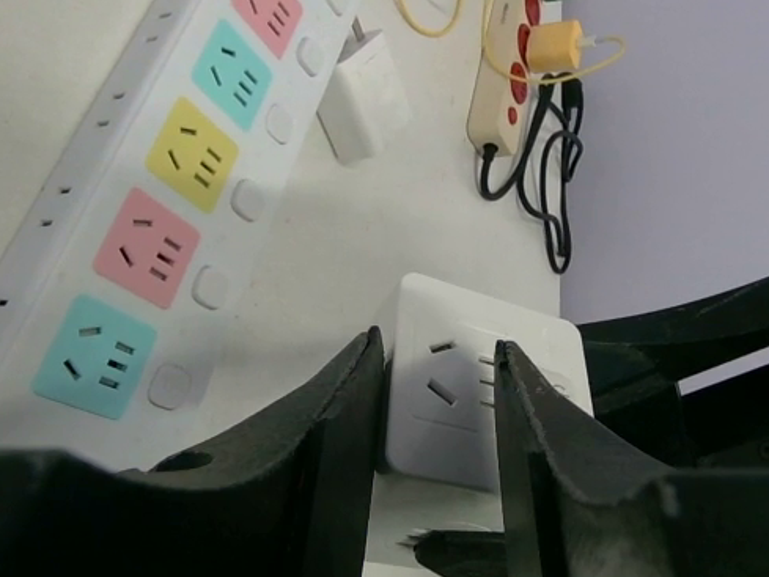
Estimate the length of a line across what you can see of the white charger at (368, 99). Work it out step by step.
Physical size ≈ 7.0 cm
Edge pixels: (341, 162), (389, 51)
Size in pixels = sqrt((389 - 341)^2 + (162 - 51)^2) = 121 px
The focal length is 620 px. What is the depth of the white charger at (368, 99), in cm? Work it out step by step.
Depth = focal length * physical size / size in pixels = 620 * 7.0 / 121 = 35.9 cm
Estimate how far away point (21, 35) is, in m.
0.209
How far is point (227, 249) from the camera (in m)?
0.254
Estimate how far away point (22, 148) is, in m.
0.209
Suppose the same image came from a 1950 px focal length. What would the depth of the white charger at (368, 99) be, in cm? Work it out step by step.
Depth = focal length * physical size / size in pixels = 1950 * 7.0 / 121 = 112.8 cm
